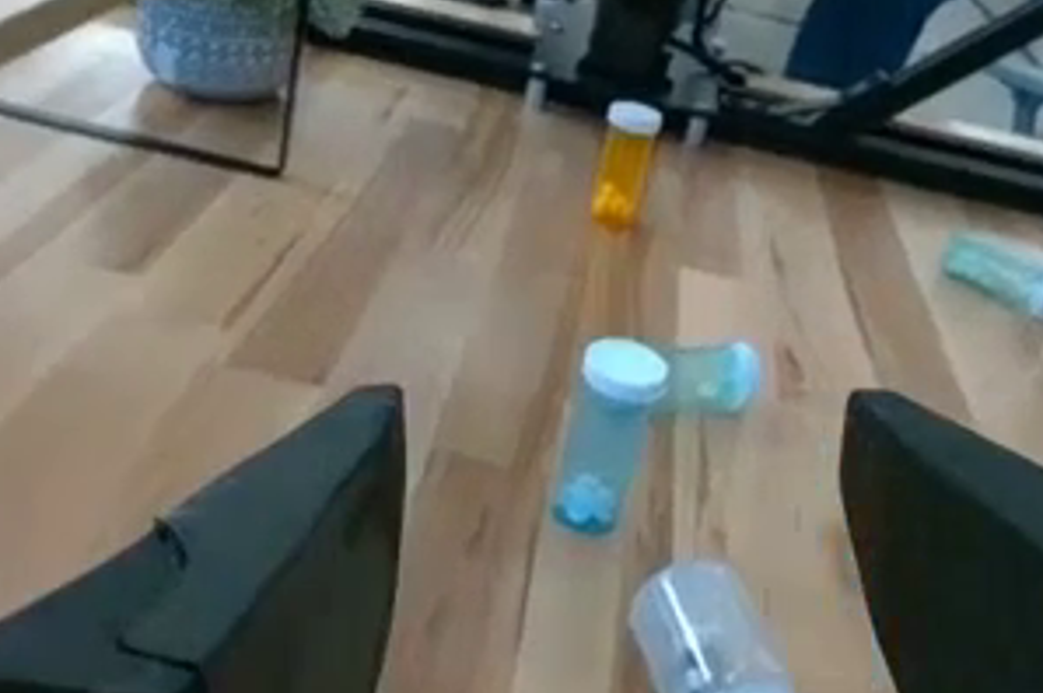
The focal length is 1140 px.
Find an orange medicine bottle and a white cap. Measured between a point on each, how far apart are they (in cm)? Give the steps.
Orange medicine bottle: pixel (631, 120), depth ≈ 57.6 cm
White cap: pixel (624, 372), depth ≈ 35.2 cm
Gap in the image plane ≈ 10.5 cm
Depth gap = 57.6 − 35.2 = 22.4 cm
Straight-line distance = √(gap in the image plane² + depth gap²) = √(10.5² + 22.4²) = 24.7 cm
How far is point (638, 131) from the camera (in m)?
0.573
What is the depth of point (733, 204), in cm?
65.7
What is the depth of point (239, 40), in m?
0.610
